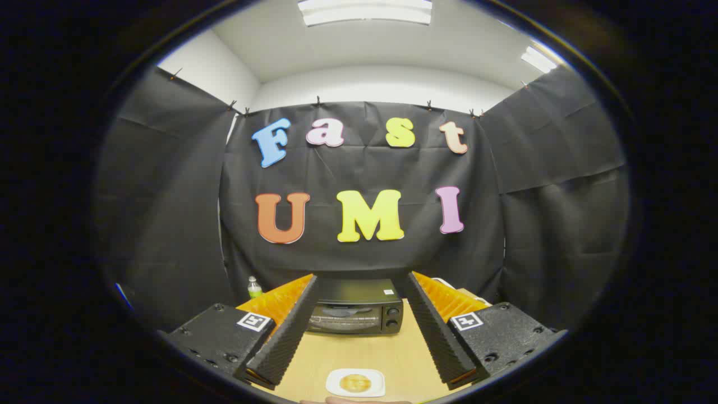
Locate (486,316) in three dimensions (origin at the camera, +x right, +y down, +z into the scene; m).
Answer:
(0.061, 0.061, 0.060)

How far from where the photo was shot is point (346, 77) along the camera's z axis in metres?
1.322

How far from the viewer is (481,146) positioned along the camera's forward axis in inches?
42.66

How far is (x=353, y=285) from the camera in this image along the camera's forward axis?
25.47 inches

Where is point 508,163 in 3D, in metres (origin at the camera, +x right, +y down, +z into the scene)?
(0.984, -0.363, 0.923)

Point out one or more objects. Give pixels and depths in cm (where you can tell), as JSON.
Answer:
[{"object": "white plate", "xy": [356, 382]}, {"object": "counter", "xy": [392, 353]}, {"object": "oven", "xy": [354, 314], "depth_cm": 47.8}, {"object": "small bottle", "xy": [254, 287], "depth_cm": 58.8}]

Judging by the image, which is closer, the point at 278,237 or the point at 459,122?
the point at 278,237

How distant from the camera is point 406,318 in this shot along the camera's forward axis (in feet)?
2.044

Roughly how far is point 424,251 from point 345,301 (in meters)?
0.575

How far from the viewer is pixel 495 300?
0.893 m

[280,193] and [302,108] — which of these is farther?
[302,108]

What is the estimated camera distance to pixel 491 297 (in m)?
0.903

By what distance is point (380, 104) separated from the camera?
3.738ft

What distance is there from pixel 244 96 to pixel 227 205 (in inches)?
48.91

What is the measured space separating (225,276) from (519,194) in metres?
1.885

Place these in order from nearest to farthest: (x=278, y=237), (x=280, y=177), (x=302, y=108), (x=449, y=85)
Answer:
(x=278, y=237) → (x=280, y=177) → (x=302, y=108) → (x=449, y=85)

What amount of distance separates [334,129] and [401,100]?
0.689 m

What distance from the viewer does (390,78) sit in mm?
1326
